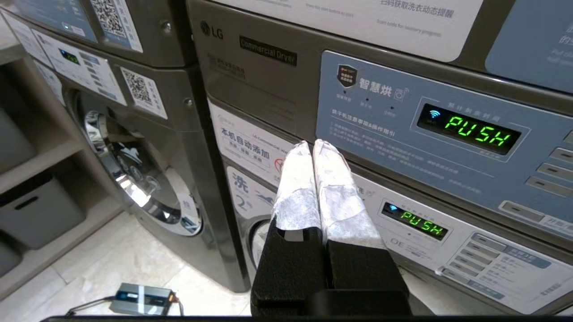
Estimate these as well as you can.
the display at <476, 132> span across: 2.1 centimeters
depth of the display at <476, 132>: 22.6 centimeters
